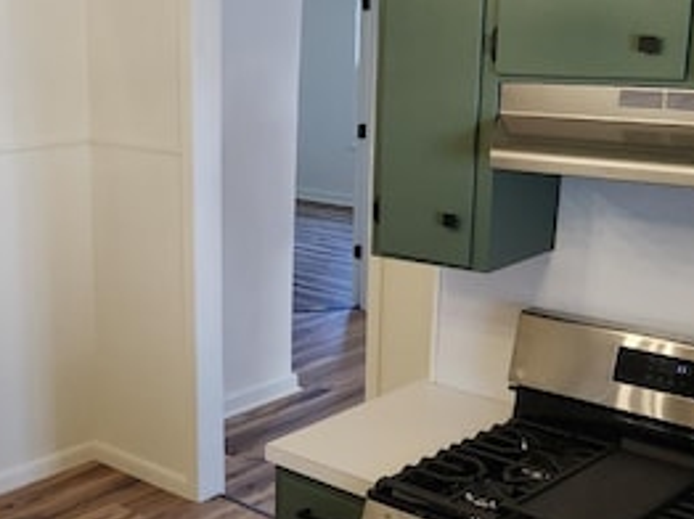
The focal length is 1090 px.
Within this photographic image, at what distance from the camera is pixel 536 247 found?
8.76ft

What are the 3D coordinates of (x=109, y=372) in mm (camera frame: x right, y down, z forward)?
(-1015, 483, 4563)

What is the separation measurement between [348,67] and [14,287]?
6822 millimetres

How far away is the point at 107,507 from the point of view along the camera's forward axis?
14.0 feet

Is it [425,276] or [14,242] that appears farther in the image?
[14,242]

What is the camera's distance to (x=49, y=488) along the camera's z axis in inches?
173

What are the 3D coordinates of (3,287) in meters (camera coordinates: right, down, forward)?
(-1.36, 0.11, 4.18)

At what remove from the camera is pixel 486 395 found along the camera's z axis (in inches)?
114

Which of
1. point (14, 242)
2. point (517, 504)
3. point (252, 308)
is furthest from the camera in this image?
point (252, 308)

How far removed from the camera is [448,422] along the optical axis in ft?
8.94

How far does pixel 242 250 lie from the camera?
5178mm

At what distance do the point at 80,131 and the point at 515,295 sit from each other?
7.36ft

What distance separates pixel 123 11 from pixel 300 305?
3353 millimetres

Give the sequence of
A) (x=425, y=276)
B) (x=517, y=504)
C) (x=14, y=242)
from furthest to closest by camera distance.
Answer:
(x=14, y=242), (x=425, y=276), (x=517, y=504)

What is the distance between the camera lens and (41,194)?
4.26 metres

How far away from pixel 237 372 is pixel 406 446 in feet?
9.25

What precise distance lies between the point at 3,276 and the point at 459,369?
207 cm

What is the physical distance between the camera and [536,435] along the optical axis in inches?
103

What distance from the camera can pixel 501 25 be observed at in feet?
7.97

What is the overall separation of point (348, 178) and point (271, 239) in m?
5.55

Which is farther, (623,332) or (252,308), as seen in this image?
(252,308)

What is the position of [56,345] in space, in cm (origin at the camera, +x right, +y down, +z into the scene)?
(-121, 36, 443)

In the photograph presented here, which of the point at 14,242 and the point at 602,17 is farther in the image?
the point at 14,242
